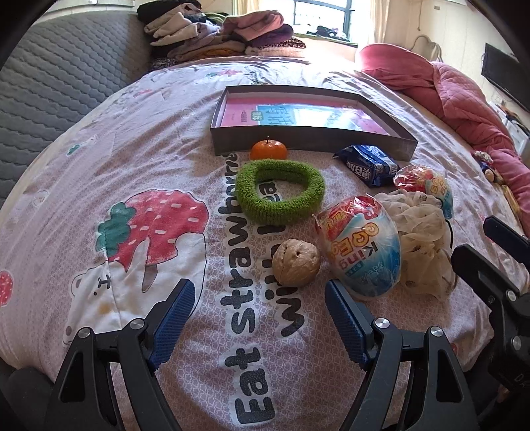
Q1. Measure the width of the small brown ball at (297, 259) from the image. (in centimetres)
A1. Approx. 3cm

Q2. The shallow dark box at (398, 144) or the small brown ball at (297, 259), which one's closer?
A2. The small brown ball

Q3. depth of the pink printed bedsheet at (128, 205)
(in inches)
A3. Approx. 7in

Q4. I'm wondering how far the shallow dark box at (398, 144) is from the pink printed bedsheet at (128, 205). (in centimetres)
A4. Approx. 35cm

